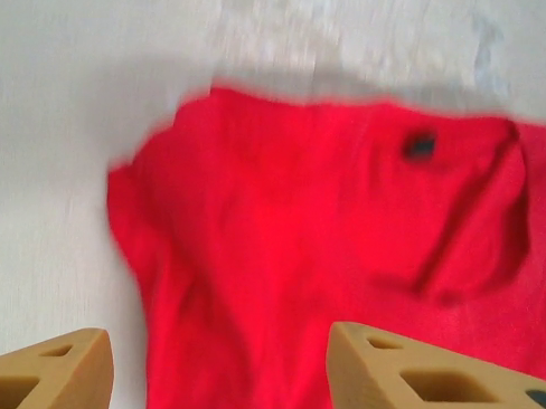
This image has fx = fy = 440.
Straight-line range from the fingertips to the shirt located at (306,255): 118 mm.
